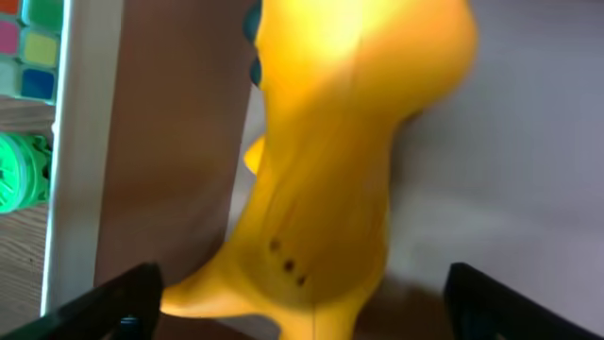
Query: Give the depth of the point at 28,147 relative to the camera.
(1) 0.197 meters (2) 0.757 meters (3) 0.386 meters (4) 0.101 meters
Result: (1) 0.197 meters
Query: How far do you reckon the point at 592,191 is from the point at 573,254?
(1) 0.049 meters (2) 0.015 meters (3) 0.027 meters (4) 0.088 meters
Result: (3) 0.027 meters
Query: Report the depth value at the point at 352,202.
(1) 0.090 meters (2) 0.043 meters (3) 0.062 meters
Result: (1) 0.090 meters
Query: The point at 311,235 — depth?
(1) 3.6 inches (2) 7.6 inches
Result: (1) 3.6 inches
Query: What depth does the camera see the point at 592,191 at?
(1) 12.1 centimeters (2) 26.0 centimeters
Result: (1) 12.1 centimeters
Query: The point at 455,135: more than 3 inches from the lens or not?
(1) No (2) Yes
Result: (2) Yes
